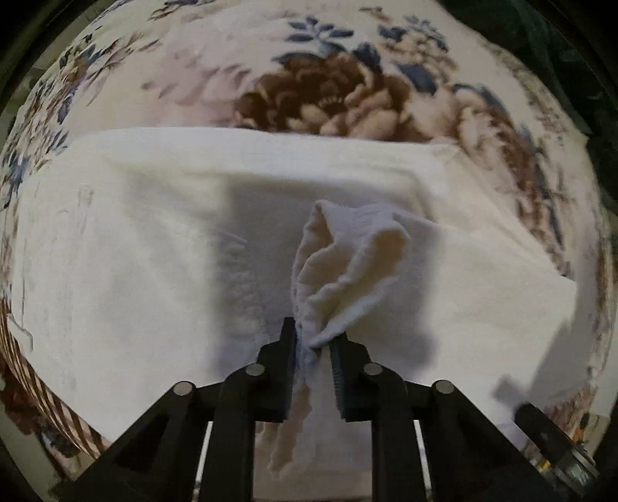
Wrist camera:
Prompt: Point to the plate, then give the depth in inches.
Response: not in the image

Prompt: More than 3 in between the camera and the spot at pixel (x=470, y=112)? Answer yes or no.
Response: yes

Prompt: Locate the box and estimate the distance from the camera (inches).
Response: not in the image

Prompt: Can you see a floral blanket? Answer yes or no.
Response: yes

